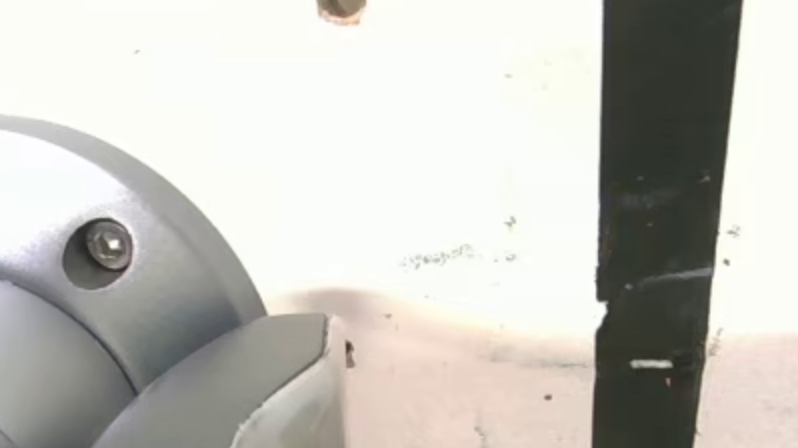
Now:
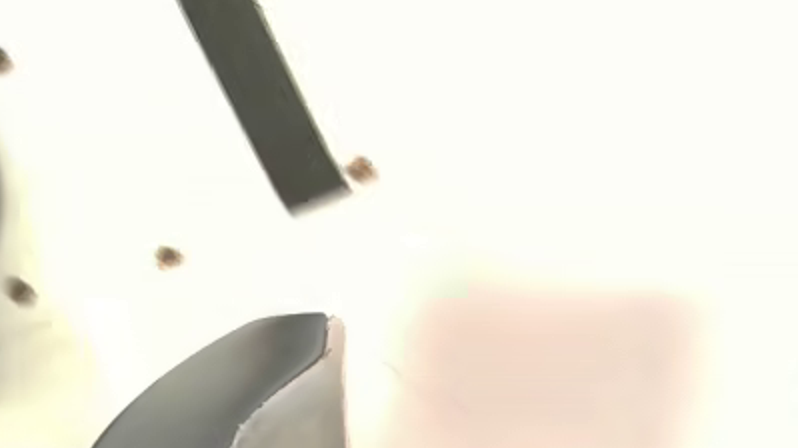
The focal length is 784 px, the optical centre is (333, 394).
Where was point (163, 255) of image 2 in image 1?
out of view
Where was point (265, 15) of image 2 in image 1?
[694, 433]
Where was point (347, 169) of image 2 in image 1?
out of view
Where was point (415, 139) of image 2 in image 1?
out of view
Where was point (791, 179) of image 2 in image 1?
out of view
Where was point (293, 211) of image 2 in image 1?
out of view
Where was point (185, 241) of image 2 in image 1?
out of view
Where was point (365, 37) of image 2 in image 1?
out of view
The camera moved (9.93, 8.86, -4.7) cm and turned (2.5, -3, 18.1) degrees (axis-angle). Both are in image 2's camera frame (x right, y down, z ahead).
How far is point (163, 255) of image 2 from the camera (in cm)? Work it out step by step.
In image 1: out of view, so can't triangulate
Depth ≈ 24.0 cm
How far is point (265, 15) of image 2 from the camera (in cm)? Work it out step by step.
In image 1: (694, 433)
Lens distortion: small
With the camera's turn undone = (694, 433) rotated by (-2.5, 3, -18.1) degrees = (744, 344)
Disparity in x = 744 - 265 = 479 px
Pixels from centre = 744 - 333 = 411 px
Depth = (focal length · move right - pixels from centre · move ahead) / disparity = (784 · 9.93 - 411 · (-4.7)) / 479 = (7785.12 - (-1931.7)) / 479 = 9716.82 / 479 = 20.3 cm
